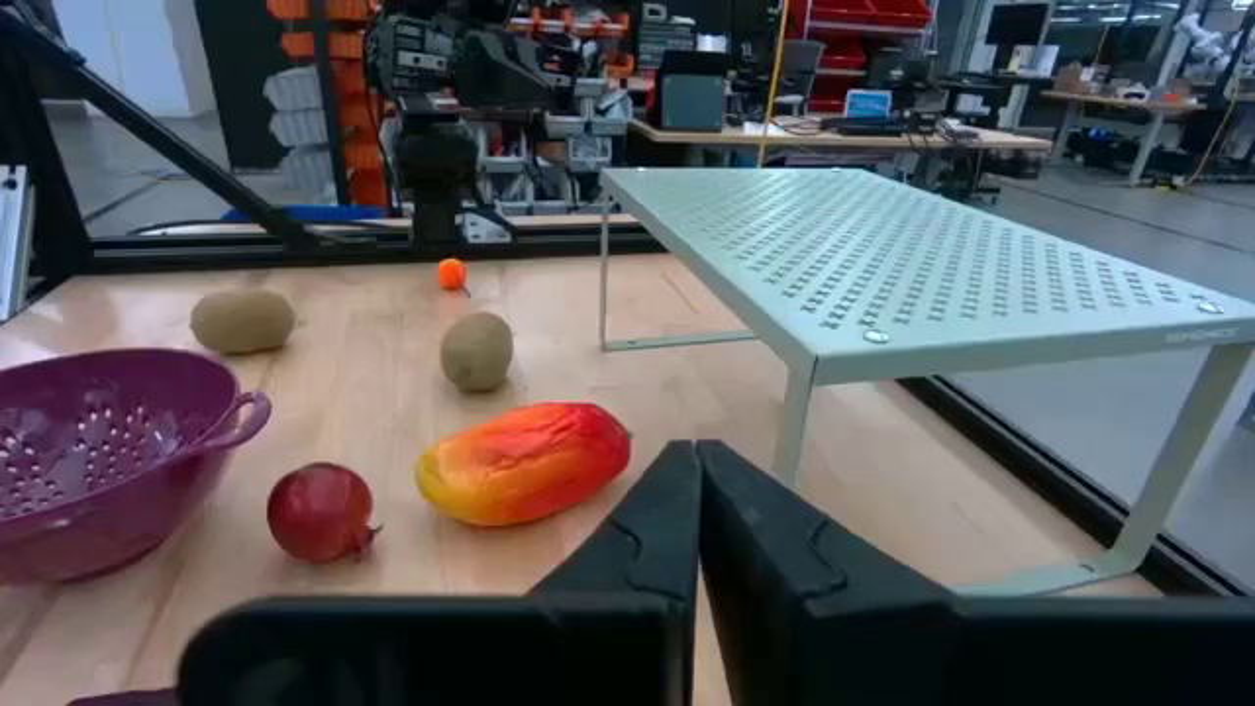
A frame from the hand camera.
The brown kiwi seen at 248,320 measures 5 cm across.
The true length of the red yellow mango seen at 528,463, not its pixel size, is 11 cm.
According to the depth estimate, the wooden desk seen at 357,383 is 49 cm from the camera.
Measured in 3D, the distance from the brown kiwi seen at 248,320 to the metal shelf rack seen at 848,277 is 46 cm.
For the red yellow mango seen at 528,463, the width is 6 cm.
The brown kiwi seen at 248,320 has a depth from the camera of 50 cm.
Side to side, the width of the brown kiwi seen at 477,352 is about 5 cm.
